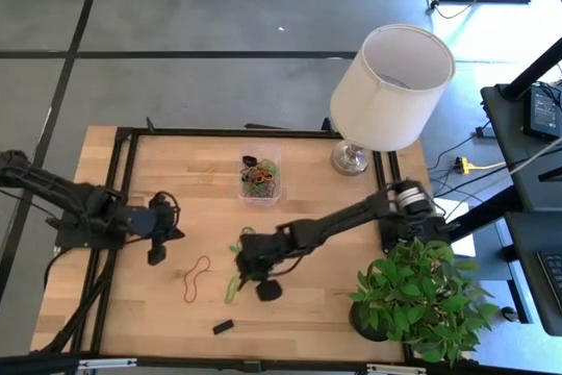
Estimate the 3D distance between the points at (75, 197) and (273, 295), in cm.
51.1
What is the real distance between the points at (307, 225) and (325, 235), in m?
0.045
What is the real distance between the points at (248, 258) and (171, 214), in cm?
21.8
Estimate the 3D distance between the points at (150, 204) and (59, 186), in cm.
22.2
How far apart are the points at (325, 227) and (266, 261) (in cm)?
17.9
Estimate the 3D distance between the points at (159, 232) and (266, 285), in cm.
29.7
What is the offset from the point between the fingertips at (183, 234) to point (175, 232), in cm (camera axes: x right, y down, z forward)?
-1.6, -1.0, -3.2
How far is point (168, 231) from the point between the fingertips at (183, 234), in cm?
7.5
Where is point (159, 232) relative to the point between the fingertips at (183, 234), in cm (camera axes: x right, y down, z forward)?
-4.4, -1.6, -7.8
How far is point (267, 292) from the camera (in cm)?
81.7
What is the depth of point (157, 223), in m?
0.775
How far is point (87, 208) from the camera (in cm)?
70.3
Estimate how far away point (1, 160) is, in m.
0.756
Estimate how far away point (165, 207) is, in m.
0.786
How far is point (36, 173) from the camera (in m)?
0.716
